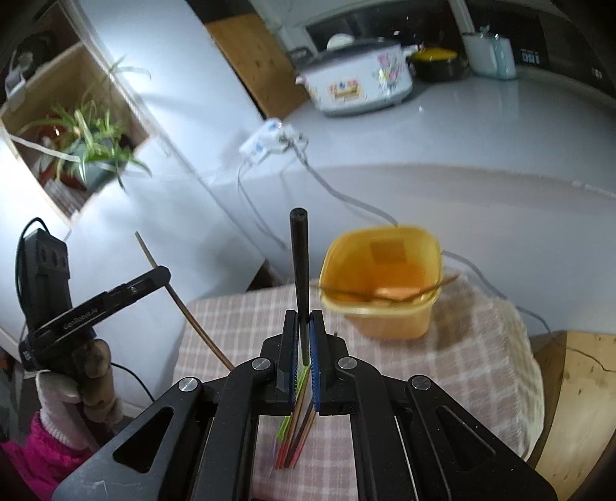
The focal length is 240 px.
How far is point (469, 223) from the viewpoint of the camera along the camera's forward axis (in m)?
0.287

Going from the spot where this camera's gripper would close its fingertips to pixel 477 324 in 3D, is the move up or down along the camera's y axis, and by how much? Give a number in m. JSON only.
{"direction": "down", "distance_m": 0.062}

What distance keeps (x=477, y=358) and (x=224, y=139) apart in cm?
73.0

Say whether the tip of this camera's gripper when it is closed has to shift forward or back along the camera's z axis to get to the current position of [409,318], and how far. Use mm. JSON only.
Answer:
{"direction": "forward", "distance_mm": 108}

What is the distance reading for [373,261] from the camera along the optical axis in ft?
1.103

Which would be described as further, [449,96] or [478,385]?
[449,96]

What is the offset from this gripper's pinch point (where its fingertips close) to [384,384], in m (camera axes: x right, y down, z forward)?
(0.027, 0.007, -0.060)

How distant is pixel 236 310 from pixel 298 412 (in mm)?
267

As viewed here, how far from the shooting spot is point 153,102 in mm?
384

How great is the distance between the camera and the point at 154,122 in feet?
1.327

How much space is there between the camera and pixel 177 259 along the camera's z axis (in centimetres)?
53.3

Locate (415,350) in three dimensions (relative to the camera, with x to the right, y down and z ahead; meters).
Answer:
(0.162, 0.137, 0.297)

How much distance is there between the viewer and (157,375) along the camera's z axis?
19.39 inches

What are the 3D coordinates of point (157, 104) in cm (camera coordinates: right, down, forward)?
(-34.5, -35.7, 39.4)

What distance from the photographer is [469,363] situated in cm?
24.0

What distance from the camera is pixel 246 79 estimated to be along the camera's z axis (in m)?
0.556

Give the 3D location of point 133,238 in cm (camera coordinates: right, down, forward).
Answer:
(-38.2, -4.0, 43.1)

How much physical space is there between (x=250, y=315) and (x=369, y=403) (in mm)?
444

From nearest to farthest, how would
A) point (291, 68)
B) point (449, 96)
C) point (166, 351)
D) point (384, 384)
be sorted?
1. point (384, 384)
2. point (449, 96)
3. point (166, 351)
4. point (291, 68)

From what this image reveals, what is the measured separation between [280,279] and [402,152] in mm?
660

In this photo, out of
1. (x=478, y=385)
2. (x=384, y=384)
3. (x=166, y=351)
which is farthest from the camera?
(x=166, y=351)

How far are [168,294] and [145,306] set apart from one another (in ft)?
0.231

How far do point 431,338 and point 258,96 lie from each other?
763 millimetres

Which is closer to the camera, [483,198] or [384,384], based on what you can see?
[384,384]

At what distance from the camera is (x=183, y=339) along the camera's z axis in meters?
0.513

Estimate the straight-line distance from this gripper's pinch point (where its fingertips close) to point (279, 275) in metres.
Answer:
0.726

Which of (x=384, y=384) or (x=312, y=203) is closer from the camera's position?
(x=384, y=384)
